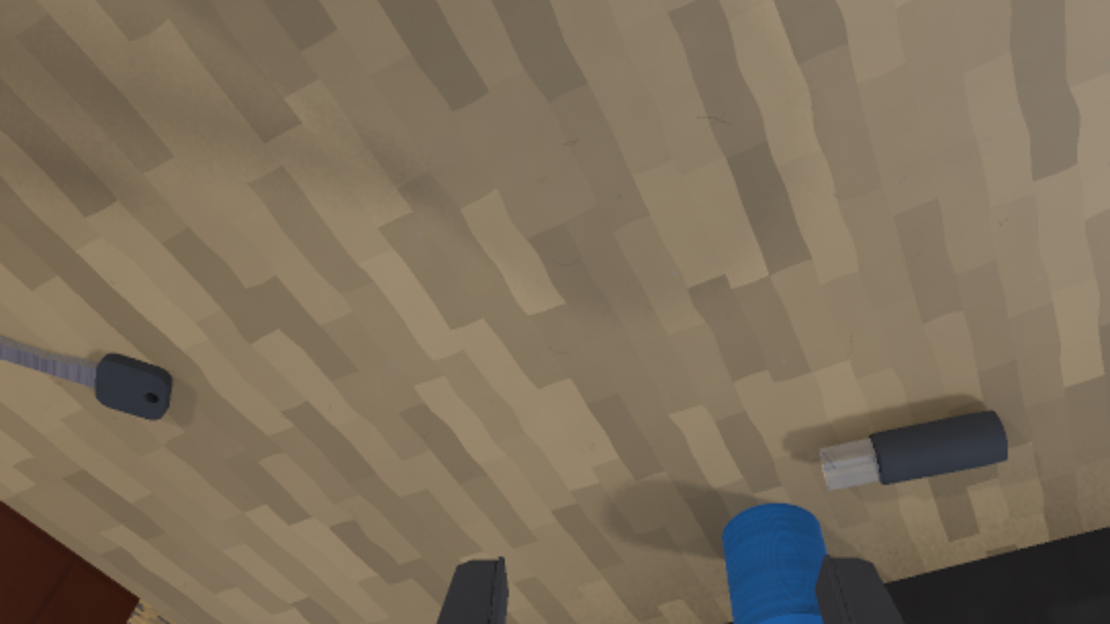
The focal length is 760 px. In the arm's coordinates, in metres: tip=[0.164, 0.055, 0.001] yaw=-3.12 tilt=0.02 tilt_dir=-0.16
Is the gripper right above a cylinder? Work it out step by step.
Cylinder: pixel (775, 588)
Going straight down, the gripper lands at: (646, 296)
Gap right in the picture ≈ 0.039 m
Gap up in the picture ≈ -0.080 m
Picture right, in the arm's axes = (cos(yaw), sin(yaw)) = (cos(-3.12), sin(-3.12)) = (-1.000, -0.022)
Picture up, in the arm's axes = (-sin(yaw), cos(yaw)) = (0.022, -1.000)
Move = gap right * picture right + gap up * picture up = 0.039 * (-1.000, -0.022) + (-0.080) * (0.022, -1.000) = (-0.041, 0.079) m
Target = tip + move = (0.164, 0.055) + (-0.041, 0.079) = (0.123, 0.134) m
Distance to move = sqrt((-0.041)^2 + 0.079^2) = 0.089 m
Lined up (within 0.02 m)? 0.089 >= 0.02, so no
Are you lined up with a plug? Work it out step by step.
Plug: pixel (916, 451)
Going straight down, the gripper lands at: (646, 296)
Gap right in the picture ≈ 0.077 m
Gap up in the picture ≈ -0.043 m
Picture right, in the arm's axes = (cos(yaw), sin(yaw)) = (cos(-3.12), sin(-3.12)) = (-1.000, -0.022)
Picture up, in the arm's axes = (-sin(yaw), cos(yaw)) = (0.022, -1.000)
Move = gap right * picture right + gap up * picture up = 0.077 * (-1.000, -0.022) + (-0.043) * (0.022, -1.000) = (-0.078, 0.041) m
Target = tip + move = (0.164, 0.055) + (-0.078, 0.041) = (0.086, 0.096) m
Distance to move = sqrt((-0.078)^2 + 0.041^2) = 0.088 m
Lined up (within 0.02 m)? 0.088 >= 0.02, so no
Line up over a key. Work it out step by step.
Key: pixel (105, 377)
Going straight down, the gripper lands at: (646, 296)
Gap right in the picture ≈ -0.150 m
Gap up in the picture ≈ -0.026 m
Picture right, in the arm's axes = (cos(yaw), sin(yaw)) = (cos(-3.12), sin(-3.12)) = (-1.000, -0.022)
Picture up, in the arm's axes = (-sin(yaw), cos(yaw)) = (0.022, -1.000)
Move = gap right * picture right + gap up * picture up = -0.150 * (-1.000, -0.022) + (-0.026) * (0.022, -1.000) = (0.149, 0.029) m
Target = tip + move = (0.164, 0.055) + (0.149, 0.029) = (0.313, 0.084) m
Distance to move = sqrt(0.149^2 + 0.029^2) = 0.152 m
Lined up already (within 0.02 m)? 0.152 >= 0.02, so no
